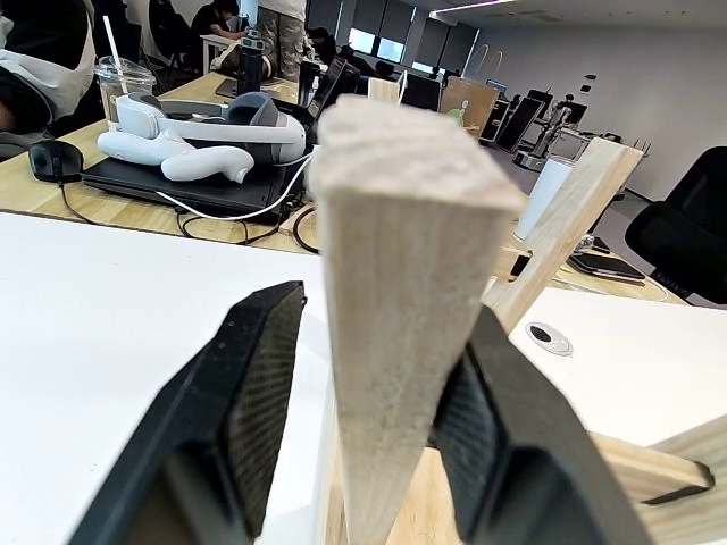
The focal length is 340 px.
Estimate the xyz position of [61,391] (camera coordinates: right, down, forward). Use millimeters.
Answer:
(-207, 74, 236)

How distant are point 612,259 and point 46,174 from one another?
102.6 cm

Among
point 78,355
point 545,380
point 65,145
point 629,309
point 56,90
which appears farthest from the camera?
point 56,90

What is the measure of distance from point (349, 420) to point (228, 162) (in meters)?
0.538

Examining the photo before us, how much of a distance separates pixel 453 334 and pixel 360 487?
0.168ft

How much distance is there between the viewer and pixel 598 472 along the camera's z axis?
0.047 metres

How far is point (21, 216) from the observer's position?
0.379 metres

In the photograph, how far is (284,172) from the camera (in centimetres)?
63.9

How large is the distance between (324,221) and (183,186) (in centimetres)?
53.0

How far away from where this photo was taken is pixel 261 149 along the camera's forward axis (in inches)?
23.47

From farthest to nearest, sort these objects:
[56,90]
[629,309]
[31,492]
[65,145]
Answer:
[56,90]
[629,309]
[65,145]
[31,492]

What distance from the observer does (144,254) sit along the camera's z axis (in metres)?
0.381

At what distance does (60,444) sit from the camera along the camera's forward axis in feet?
0.688

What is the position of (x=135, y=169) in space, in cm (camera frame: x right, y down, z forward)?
(-32.9, -16.5, 50.0)

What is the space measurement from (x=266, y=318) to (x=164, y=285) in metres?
0.329

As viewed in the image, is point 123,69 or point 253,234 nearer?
point 253,234

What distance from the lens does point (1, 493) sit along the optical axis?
0.592ft

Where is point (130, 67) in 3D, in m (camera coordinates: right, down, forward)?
(-0.414, -0.384, 0.610)

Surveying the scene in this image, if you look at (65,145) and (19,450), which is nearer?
(19,450)

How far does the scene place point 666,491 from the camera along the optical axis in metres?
0.118

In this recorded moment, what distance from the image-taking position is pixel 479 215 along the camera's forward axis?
0.167 ft

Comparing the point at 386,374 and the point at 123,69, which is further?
the point at 123,69
